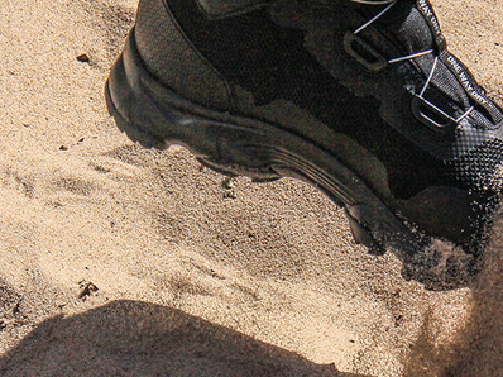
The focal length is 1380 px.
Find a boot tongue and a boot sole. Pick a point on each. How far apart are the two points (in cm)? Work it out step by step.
Boot tongue: at (448, 66), depth ≈ 87.4 cm
Boot sole: at (272, 162), depth ≈ 91.5 cm
Offset across the image ≈ 12.5 cm
Depth offset = 91.5 − 87.4 = 4.1 cm
Distance = √(offset across the image² + depth offset²) = √(12.5² + 4.1²) = 13.2 cm
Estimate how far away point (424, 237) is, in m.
0.871
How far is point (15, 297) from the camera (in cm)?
96.3
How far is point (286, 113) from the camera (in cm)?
89.0
